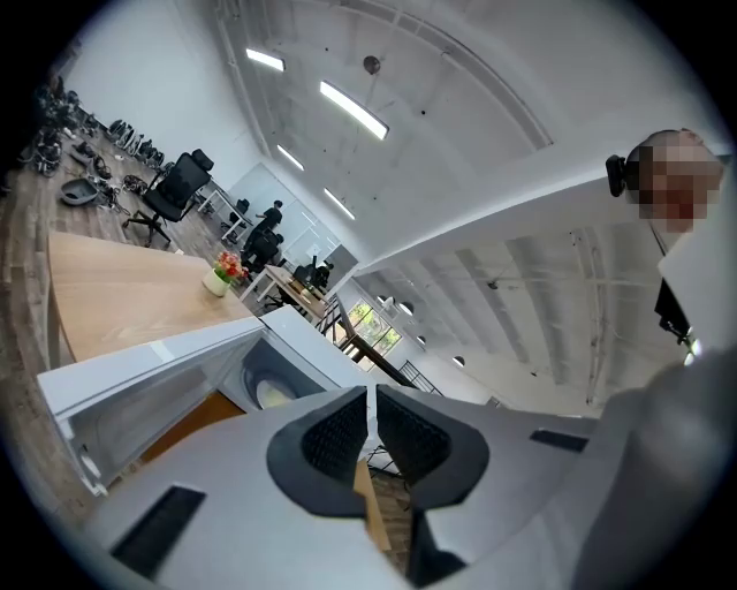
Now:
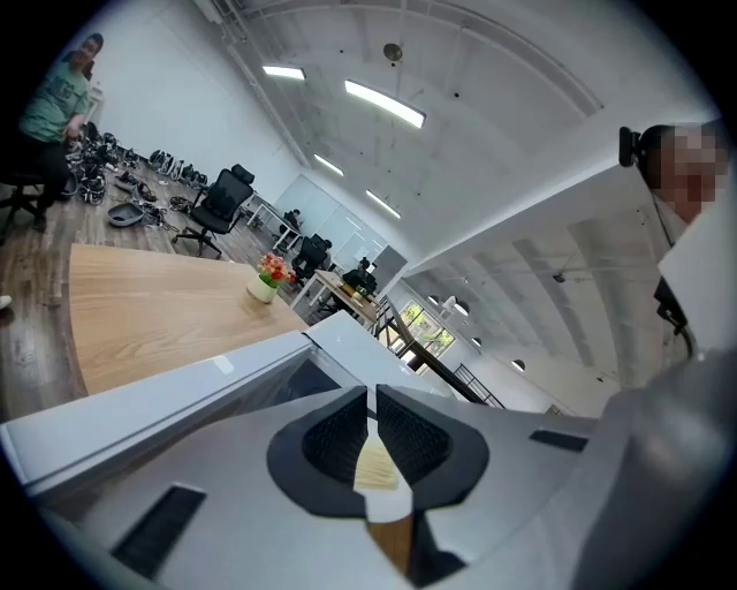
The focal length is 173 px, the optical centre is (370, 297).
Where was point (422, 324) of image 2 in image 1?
[371, 323]
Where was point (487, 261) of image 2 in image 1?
[432, 266]
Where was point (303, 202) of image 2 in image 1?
[259, 191]
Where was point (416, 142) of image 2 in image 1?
[378, 149]
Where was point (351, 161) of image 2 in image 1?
[313, 158]
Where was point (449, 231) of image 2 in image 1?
[400, 236]
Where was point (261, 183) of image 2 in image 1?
[219, 169]
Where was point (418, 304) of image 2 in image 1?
[367, 304]
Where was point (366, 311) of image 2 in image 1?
[315, 308]
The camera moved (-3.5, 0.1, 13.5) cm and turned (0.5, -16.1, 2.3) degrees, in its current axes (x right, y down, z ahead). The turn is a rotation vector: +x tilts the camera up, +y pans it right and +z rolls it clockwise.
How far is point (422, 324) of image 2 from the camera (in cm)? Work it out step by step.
Match in image 1: (371, 323)
Lens distortion: small
Without the rotation = (371, 323) rotated by (-0.5, 16.1, -2.3) degrees = (422, 325)
Shift in y = 325 − 324 = 1 px, too small to triangulate
Depth ≈ 599.9 cm
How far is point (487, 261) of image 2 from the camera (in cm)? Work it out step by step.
Match in image 1: (432, 266)
Lens distortion: too large to triangulate
Depth ≈ 377.5 cm
